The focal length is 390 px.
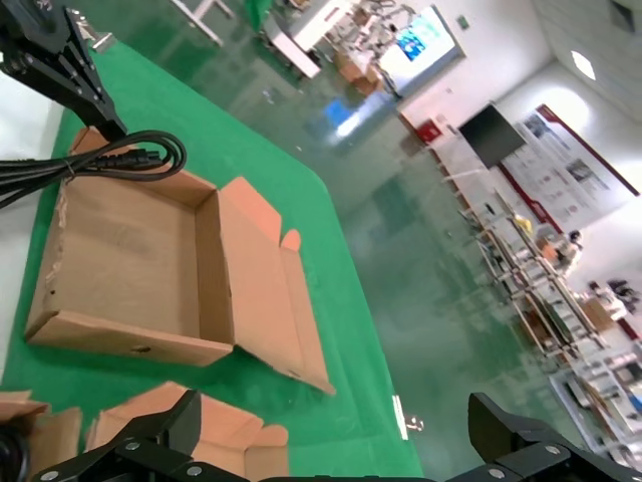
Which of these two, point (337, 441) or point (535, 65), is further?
point (535, 65)

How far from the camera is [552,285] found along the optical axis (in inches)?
192.77

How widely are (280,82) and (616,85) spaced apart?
4881mm

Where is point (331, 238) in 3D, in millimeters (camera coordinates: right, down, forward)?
(19, -9, 877)

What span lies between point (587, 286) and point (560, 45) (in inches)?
154.06

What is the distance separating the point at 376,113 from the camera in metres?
6.409

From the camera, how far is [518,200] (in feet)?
19.935

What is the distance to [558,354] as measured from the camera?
178.15 inches

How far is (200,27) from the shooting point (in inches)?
137.04

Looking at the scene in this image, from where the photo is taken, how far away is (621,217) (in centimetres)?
529.1

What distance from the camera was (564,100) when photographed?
6.214 m

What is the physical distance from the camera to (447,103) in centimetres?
680.7

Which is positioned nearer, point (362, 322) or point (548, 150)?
point (362, 322)

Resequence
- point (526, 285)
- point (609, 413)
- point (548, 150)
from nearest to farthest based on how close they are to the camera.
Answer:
1. point (609, 413)
2. point (526, 285)
3. point (548, 150)

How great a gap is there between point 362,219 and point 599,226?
398.4 cm

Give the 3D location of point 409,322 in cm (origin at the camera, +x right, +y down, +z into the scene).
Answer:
(62.1, 57.3, 281.4)

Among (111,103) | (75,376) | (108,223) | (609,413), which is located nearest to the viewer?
(75,376)

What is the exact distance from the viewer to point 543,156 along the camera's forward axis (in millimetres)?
6094

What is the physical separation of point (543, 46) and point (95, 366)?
7.911m

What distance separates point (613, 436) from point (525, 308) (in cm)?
156.7

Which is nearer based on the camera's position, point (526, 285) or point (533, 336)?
point (533, 336)

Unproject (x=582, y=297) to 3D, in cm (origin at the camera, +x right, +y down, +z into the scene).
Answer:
(303.4, 64.3, 455.2)

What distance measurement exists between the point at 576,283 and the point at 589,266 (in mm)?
294
